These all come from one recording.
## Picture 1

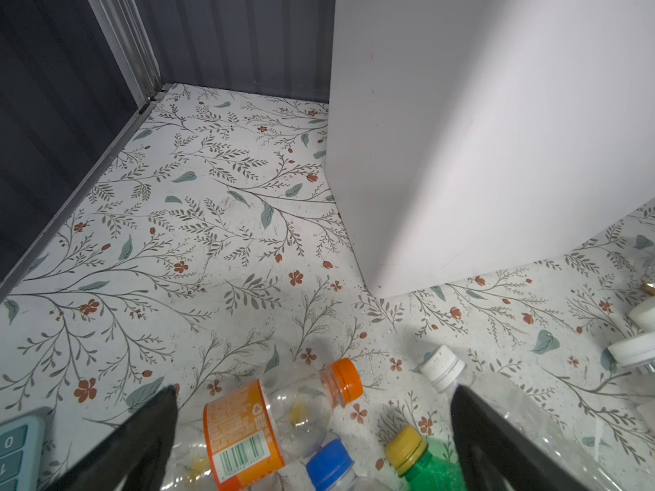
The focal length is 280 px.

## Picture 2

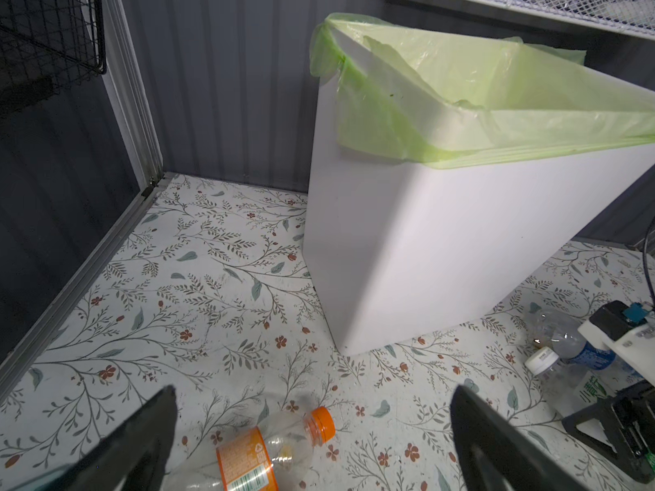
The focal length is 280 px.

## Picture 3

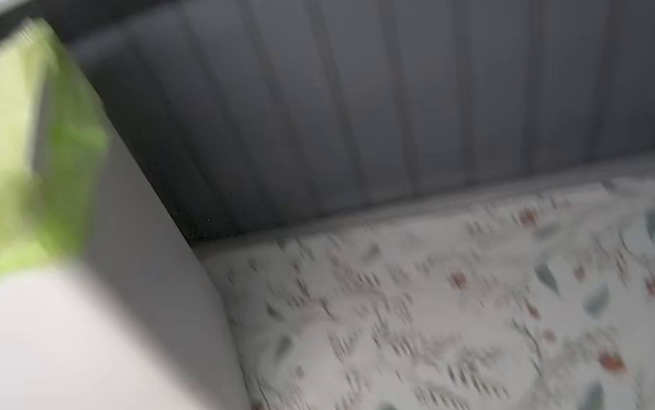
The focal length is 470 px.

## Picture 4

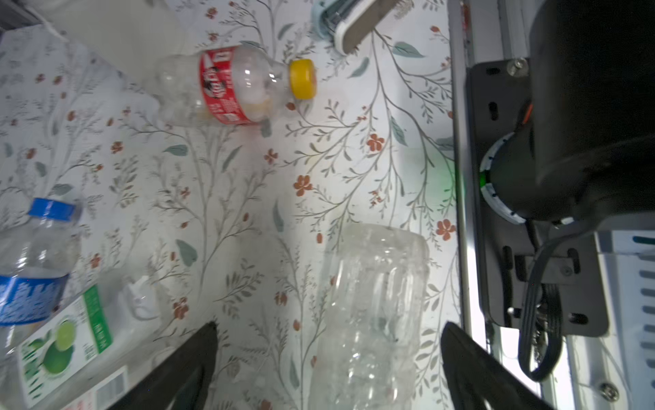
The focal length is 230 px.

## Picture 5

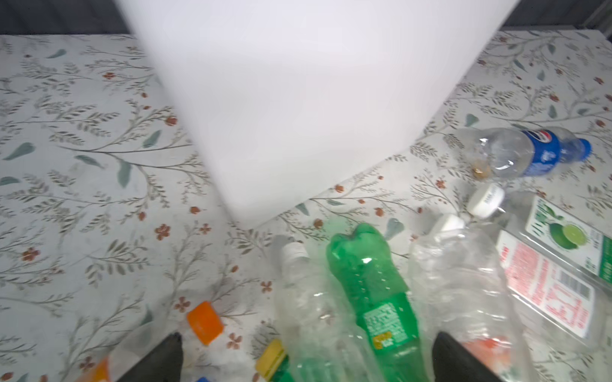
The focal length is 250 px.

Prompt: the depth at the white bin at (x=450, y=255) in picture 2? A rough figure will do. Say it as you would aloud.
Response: Twenty-six centimetres.

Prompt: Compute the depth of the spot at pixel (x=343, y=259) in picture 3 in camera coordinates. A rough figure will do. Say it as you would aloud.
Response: Fifty-two centimetres.

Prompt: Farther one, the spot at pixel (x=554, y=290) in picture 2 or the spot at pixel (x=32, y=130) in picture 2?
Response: The spot at pixel (x=554, y=290) in picture 2.

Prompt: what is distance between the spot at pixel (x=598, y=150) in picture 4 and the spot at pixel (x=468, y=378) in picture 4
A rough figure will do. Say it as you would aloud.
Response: Eight centimetres.

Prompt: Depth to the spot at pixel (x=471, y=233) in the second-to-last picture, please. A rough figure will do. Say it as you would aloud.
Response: Eighteen centimetres.

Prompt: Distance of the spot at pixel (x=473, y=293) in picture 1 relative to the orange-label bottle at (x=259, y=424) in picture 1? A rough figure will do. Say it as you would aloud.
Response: Twenty-five centimetres.

